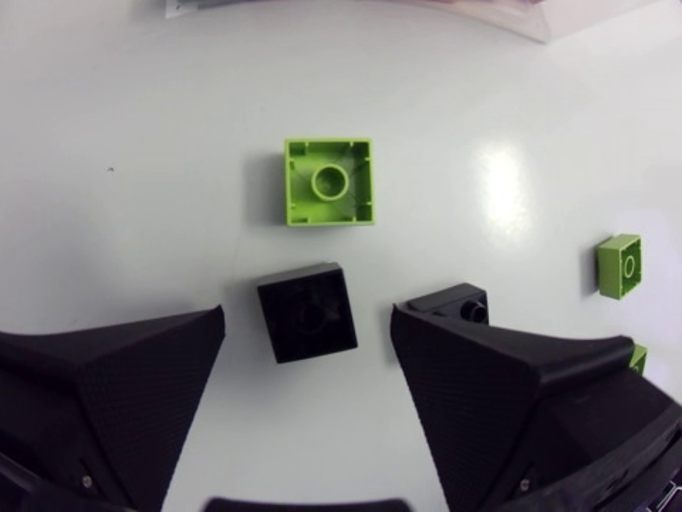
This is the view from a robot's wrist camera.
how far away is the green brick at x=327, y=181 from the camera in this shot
11.9 cm
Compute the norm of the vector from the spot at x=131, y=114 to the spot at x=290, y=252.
10.2 cm
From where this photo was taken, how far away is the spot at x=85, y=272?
12.4 cm
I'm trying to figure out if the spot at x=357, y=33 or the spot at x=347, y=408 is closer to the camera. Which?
the spot at x=357, y=33
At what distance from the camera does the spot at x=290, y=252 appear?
13.5 cm
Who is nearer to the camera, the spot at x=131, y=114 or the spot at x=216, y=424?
the spot at x=131, y=114
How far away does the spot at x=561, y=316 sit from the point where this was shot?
15.8 cm
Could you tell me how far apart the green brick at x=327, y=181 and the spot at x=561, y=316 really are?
15.7 cm
